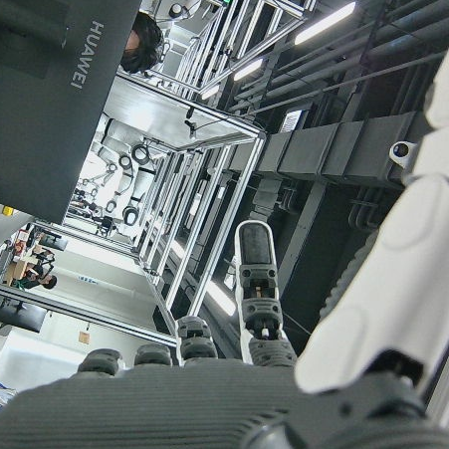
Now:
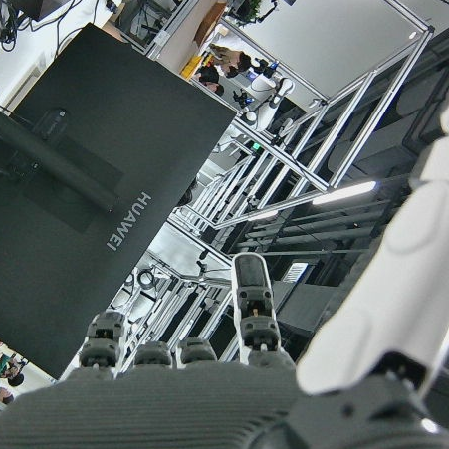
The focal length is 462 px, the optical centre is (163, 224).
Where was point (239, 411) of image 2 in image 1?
on the gripper
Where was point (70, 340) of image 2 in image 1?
[61, 186]
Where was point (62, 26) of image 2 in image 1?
out of view
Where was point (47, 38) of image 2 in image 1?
out of view
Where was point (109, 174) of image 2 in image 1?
[53, 10]
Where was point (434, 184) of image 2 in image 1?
on the gripper
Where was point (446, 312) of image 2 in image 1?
on the gripper
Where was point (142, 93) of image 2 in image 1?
out of view
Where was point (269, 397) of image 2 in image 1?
on the gripper
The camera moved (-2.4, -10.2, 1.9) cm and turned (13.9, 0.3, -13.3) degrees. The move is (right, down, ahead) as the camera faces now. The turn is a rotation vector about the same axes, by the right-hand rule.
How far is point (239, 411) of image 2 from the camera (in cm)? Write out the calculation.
In image 1: it moves with the camera, so can't triangulate
Depth ≈ 10.1 cm
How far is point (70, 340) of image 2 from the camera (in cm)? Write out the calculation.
In image 1: (61, 186)
Lens distortion: small
With the camera's turn undone = (61, 186) rotated by (-13.9, -0.3, 13.3) degrees = (57, 275)
Disparity in y = 275 - 340 = -65 px
Pixels from centre = 275 - 224 = 51 px
Depth = (focal length × move down - pixels from centre × move ahead) / disparity = (462 × (-10.2) - 51 × 1.9) / (-65) = (-4712.4 - 96.9) / (-65) = -4809.3 / (-65) = 74.0 cm
